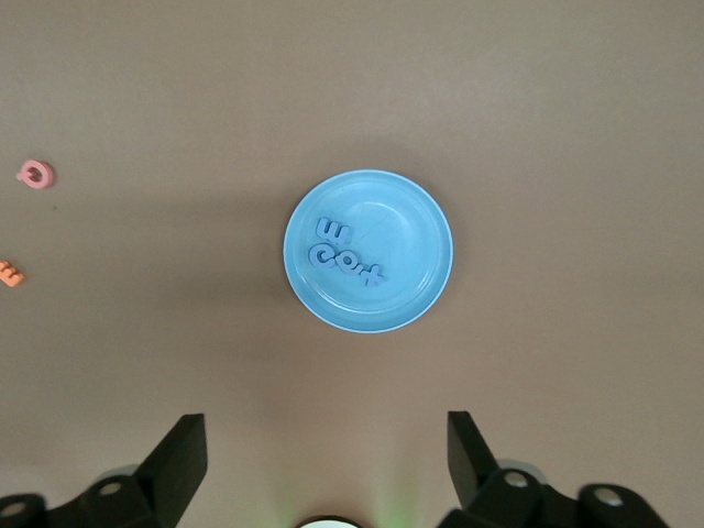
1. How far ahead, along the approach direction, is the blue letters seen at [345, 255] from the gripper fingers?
362 mm
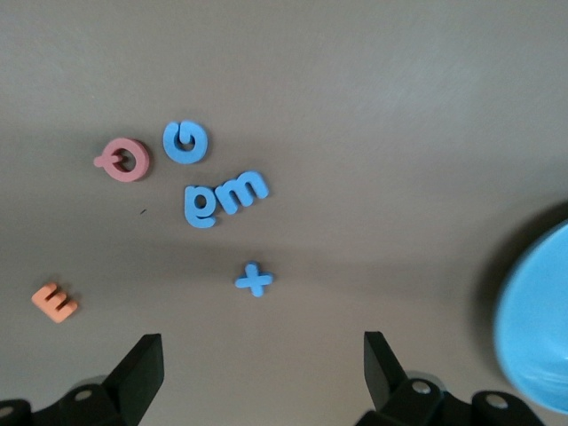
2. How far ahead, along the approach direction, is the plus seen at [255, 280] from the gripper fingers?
118 mm
